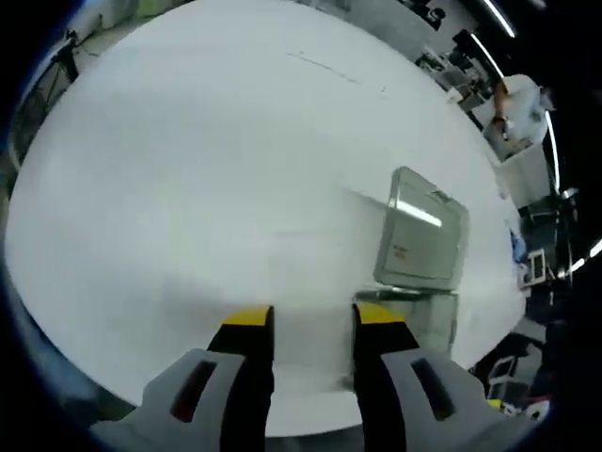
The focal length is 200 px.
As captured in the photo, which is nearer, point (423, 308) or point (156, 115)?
point (156, 115)

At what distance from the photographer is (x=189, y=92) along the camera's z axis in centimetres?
19.2

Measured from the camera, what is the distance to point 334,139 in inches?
10.02

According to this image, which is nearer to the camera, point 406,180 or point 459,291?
point 406,180

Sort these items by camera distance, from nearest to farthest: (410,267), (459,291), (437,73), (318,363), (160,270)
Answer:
(160,270) → (318,363) → (410,267) → (459,291) → (437,73)

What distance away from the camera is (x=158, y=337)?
0.386 ft

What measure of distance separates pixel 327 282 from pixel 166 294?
6.19 inches

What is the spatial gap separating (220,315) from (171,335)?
0.178ft

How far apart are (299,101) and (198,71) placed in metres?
0.169

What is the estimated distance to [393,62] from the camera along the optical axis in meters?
0.512

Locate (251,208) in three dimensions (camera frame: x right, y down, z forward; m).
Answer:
(-0.054, -0.011, 0.187)

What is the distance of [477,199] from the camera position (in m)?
0.437

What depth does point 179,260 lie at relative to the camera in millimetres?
148

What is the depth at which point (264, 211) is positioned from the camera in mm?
192

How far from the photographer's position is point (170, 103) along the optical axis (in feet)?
0.584

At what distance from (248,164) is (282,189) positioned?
0.045 meters

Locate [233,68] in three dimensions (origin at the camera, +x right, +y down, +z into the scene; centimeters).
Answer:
(-11.6, -23.5, 23.0)

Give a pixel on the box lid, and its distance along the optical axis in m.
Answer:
[420,228], 0.199 m

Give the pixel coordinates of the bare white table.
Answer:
[216,188]
